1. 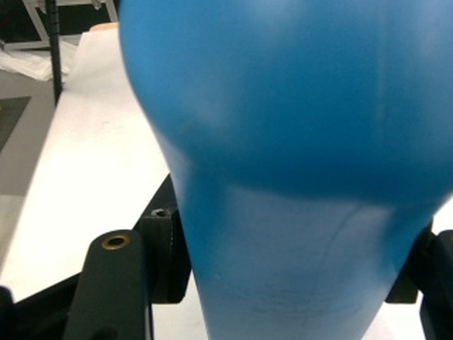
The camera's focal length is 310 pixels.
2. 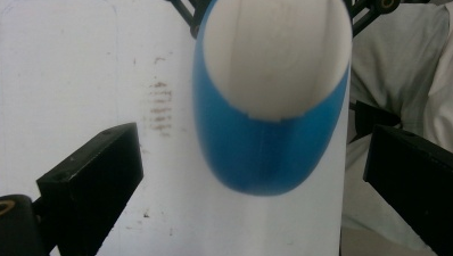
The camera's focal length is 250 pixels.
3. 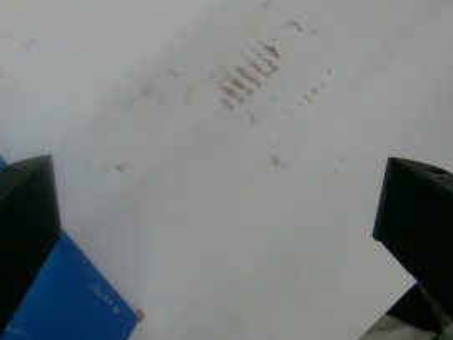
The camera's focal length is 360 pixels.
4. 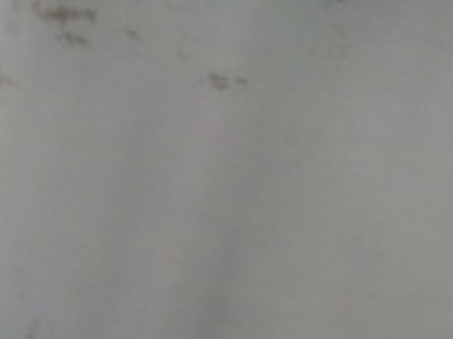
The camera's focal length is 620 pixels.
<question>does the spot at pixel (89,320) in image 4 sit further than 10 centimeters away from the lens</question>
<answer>yes</answer>
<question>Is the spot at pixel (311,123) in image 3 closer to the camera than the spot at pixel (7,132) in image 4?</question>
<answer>no</answer>
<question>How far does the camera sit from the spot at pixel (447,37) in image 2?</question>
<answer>37.8 centimeters</answer>
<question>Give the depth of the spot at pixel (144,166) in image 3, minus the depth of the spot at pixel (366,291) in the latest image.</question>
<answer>6.3 centimeters</answer>
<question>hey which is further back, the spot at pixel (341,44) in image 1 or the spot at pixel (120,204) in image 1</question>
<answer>the spot at pixel (120,204) in image 1</answer>
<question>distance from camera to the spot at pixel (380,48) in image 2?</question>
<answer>40.7 centimeters</answer>
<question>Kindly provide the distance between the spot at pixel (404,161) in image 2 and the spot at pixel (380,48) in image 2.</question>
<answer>41.4 centimeters</answer>
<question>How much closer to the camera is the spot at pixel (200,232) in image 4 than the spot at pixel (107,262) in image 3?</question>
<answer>5.2 centimeters</answer>
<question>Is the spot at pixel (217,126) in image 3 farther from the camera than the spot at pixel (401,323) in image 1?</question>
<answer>yes</answer>
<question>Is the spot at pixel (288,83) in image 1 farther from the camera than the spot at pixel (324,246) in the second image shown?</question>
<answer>no</answer>
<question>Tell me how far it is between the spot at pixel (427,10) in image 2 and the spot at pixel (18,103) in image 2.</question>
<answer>64.1 centimeters</answer>
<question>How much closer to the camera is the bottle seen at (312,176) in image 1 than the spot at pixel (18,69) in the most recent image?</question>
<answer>23.4 centimeters</answer>
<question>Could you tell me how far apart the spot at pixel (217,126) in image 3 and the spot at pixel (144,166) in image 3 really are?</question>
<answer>7.8 centimeters</answer>
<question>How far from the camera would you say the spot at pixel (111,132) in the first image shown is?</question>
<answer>34.3 centimeters</answer>
